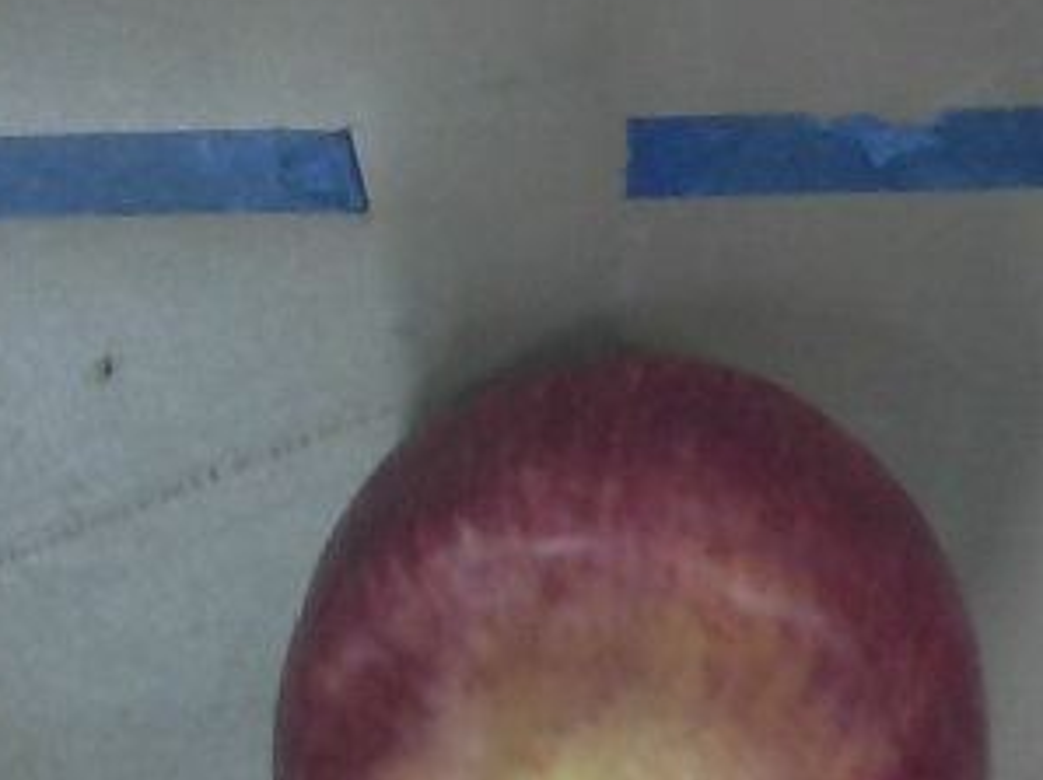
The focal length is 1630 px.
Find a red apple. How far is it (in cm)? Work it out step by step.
Location: (628, 732)
Opposite edges: (278, 739), (981, 739)
Apparent span = 981 - 278 = 703 px
Actual span ≈ 6.8 cm
Distance from the camera = focal length × actual span / apparent span = 1630 × 6.8 / 703 = 15.8 cm
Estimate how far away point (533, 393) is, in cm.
17.3
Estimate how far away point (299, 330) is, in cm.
20.2
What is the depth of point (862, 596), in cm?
15.4
